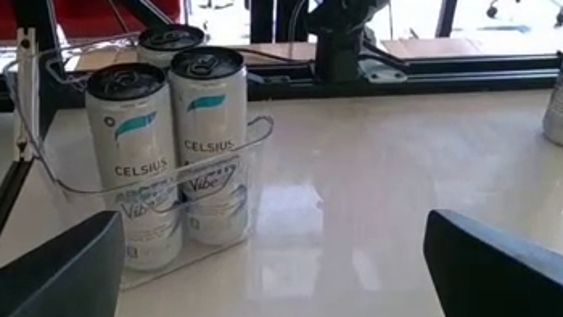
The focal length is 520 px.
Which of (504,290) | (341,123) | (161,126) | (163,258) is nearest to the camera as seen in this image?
(504,290)

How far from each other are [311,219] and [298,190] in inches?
1.64

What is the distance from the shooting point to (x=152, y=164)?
350 mm

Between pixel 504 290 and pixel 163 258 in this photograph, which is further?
pixel 163 258

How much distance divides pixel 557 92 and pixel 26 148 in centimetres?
57.7

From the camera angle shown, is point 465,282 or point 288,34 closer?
point 465,282

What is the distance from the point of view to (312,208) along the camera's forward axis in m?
0.497

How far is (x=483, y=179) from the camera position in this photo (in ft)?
1.784

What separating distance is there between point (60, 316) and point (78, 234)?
19 mm

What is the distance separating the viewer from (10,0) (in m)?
0.549

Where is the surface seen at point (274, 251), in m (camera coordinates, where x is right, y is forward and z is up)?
(-0.007, 0.448, -0.079)

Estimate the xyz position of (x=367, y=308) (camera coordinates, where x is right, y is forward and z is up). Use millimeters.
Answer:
(64, 406, -113)

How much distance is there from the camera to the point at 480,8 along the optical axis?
338.2 cm

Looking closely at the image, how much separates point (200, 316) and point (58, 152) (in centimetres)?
27.7

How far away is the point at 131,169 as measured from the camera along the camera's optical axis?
346 millimetres

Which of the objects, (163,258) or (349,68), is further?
(349,68)

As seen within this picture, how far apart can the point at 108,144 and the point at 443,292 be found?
277mm

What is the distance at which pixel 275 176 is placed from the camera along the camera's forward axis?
534 millimetres

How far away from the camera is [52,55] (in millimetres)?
594

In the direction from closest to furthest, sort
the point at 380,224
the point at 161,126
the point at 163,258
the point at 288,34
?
1. the point at 161,126
2. the point at 163,258
3. the point at 380,224
4. the point at 288,34

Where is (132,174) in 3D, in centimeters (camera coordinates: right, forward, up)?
(-10.1, 34.8, -1.1)

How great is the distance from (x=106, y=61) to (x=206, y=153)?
1.455 ft

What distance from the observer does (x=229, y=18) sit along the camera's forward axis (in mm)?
3002
